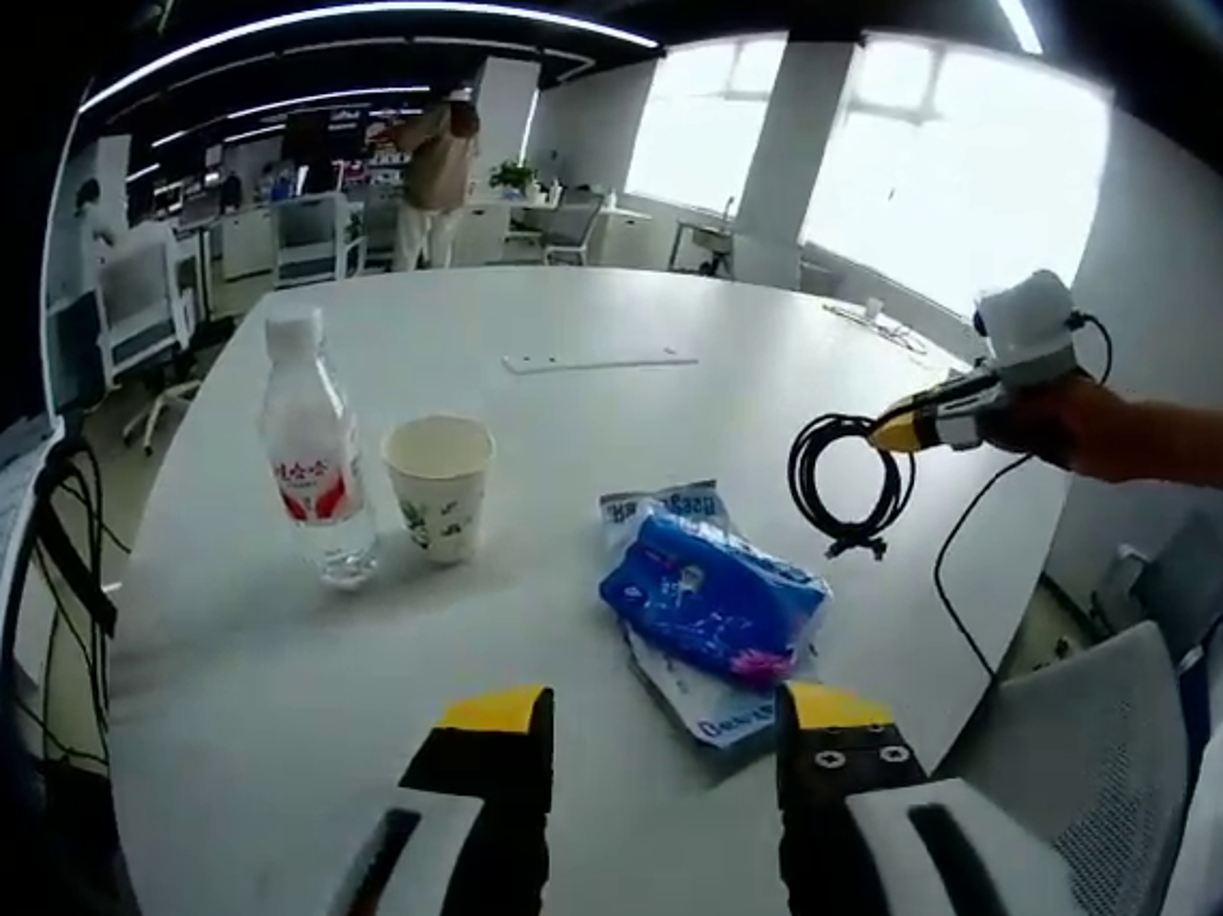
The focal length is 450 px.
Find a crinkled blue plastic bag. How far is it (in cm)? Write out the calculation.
Location: (698, 591)
Endpoints: (624, 553), (804, 647)
Span in the image = sqrt((804 - 624)**2 + (647 - 553)**2) = 203 px
Physical span ~ 13.0 cm
Depth = focal length * physical span / span in the image = 450 * 13.0 / 203 = 28.8 cm
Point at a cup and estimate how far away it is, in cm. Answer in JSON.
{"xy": [434, 458], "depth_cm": 27.9}
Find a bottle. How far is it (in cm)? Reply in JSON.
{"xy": [305, 419], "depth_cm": 17.1}
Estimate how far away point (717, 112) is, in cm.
295.4
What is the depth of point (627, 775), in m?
0.202
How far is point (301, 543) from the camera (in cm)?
21.1
